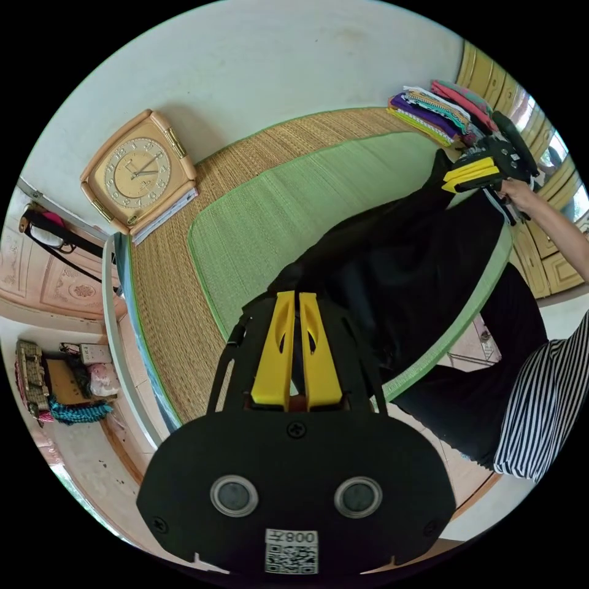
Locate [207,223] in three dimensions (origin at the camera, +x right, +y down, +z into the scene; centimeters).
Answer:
(-26.5, -22.6, 43.7)

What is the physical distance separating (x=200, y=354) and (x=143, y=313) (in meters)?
0.263

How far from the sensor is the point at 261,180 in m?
0.446

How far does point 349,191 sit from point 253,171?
314mm

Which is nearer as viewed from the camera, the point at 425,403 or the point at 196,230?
the point at 425,403

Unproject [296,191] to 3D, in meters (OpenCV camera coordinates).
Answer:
(-0.006, -0.310, 0.431)

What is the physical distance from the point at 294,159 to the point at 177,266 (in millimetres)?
499

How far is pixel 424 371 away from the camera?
0.316 metres

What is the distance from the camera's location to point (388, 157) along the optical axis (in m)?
0.440

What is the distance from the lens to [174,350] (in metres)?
0.385

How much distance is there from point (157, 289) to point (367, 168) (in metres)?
0.757

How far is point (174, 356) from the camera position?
383 millimetres

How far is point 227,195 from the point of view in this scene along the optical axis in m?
0.446

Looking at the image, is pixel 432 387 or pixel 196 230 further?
pixel 196 230

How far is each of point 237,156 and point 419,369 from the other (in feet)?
2.835

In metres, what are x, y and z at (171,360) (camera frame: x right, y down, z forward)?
(-0.348, 0.164, 0.382)

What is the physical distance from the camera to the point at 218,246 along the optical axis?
42.1 cm

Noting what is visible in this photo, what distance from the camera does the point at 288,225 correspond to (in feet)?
1.367

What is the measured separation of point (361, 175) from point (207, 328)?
619 millimetres

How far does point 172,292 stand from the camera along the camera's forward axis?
413 millimetres

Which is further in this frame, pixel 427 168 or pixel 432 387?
pixel 427 168
